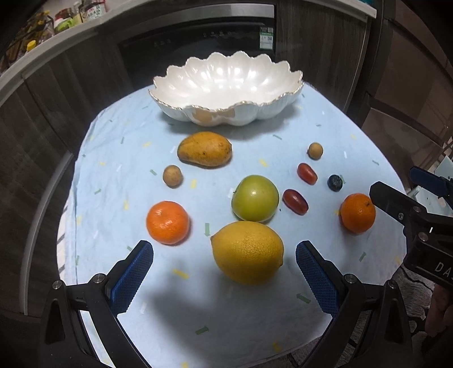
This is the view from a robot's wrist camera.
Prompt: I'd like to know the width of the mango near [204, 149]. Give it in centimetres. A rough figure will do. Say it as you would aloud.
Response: five centimetres

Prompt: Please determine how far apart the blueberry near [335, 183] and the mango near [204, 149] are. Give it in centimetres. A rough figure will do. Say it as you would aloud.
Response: seventeen centimetres

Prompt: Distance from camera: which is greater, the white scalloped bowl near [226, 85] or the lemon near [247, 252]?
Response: the white scalloped bowl

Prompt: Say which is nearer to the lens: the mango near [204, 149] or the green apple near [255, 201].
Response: the green apple

